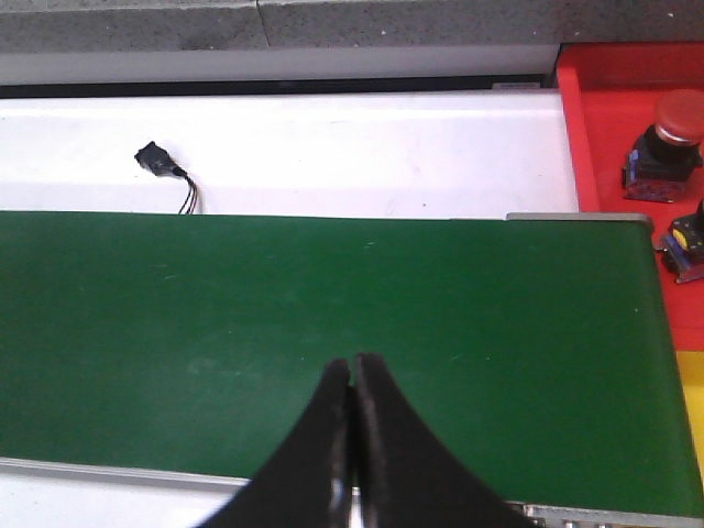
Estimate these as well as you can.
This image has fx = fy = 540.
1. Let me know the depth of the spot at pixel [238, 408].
0.266 metres.
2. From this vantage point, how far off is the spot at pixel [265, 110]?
0.458 metres.
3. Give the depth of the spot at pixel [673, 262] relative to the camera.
0.328 metres.
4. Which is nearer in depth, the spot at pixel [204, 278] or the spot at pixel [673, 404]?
The spot at pixel [673, 404].
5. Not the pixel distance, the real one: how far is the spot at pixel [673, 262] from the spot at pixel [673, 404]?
0.116 metres.
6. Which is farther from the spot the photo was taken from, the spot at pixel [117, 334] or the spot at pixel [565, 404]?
The spot at pixel [117, 334].
